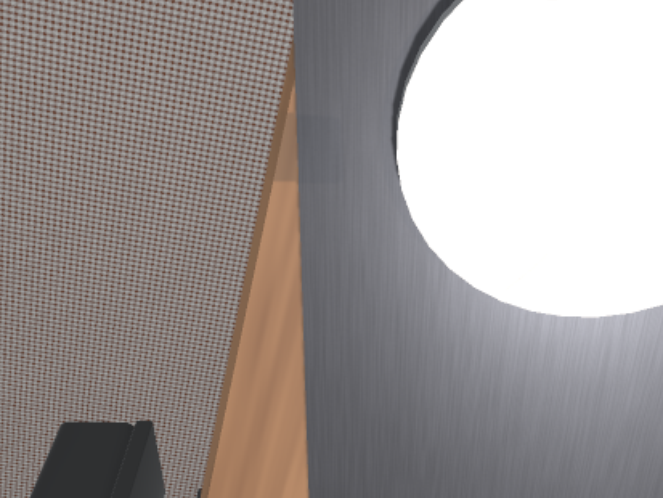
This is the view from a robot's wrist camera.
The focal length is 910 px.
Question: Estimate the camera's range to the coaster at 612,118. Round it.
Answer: Approximately 19 cm.

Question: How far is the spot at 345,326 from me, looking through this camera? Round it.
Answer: I'd say 22 cm.

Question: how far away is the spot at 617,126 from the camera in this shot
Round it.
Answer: Estimated at 19 cm.

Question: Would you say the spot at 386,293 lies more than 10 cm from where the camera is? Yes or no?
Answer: Yes

